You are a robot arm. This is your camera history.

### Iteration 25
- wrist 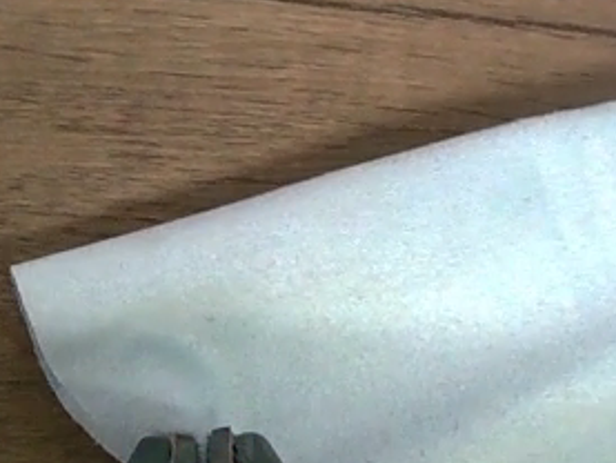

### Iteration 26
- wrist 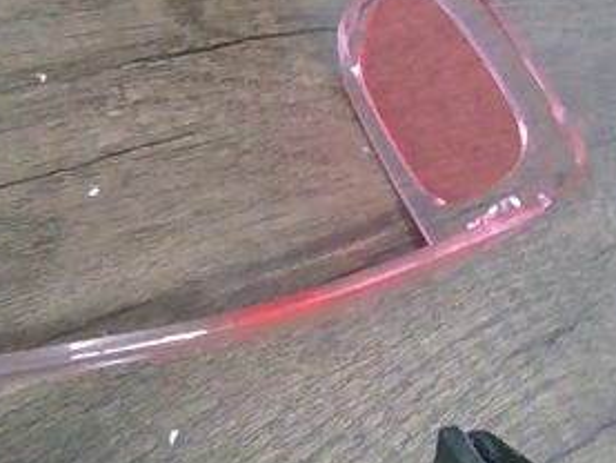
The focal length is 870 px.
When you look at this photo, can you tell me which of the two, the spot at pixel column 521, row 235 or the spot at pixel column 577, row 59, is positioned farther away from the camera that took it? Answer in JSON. {"answer": "spot at pixel column 577, row 59"}
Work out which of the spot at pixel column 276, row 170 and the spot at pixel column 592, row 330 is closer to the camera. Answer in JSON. {"answer": "spot at pixel column 276, row 170"}
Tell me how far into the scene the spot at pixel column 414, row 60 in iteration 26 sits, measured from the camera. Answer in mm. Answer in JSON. {"answer_mm": 240}
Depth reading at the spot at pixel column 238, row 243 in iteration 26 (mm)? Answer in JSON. {"answer_mm": 181}
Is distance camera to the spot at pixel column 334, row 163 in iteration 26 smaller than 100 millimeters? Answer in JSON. {"answer": false}
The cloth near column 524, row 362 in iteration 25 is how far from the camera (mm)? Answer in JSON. {"answer_mm": 115}
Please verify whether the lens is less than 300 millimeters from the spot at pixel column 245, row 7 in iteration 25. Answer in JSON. {"answer": true}
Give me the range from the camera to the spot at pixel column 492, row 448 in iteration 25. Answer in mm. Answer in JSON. {"answer_mm": 114}
